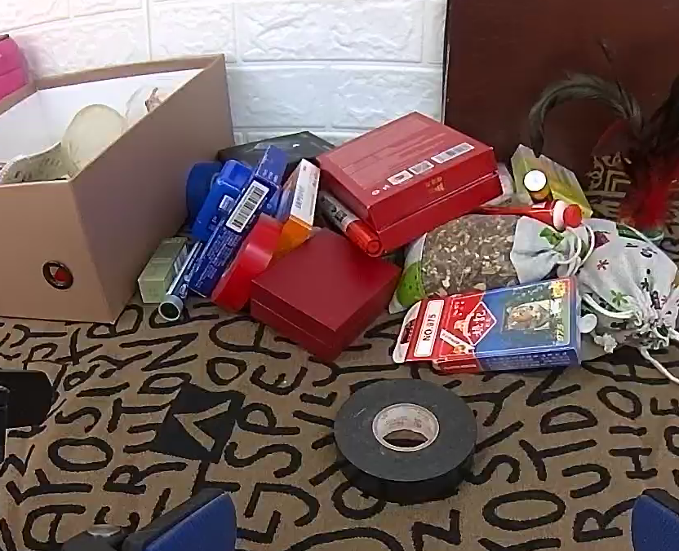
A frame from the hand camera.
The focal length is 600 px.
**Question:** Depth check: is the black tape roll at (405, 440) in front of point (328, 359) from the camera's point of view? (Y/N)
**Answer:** Y

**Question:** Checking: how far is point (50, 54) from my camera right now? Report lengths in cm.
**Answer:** 65.8

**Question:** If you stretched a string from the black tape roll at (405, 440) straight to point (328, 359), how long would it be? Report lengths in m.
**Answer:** 0.084

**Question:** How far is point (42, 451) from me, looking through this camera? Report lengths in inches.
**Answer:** 13.2

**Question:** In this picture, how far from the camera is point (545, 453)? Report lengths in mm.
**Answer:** 322

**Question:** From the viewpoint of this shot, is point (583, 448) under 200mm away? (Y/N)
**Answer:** N

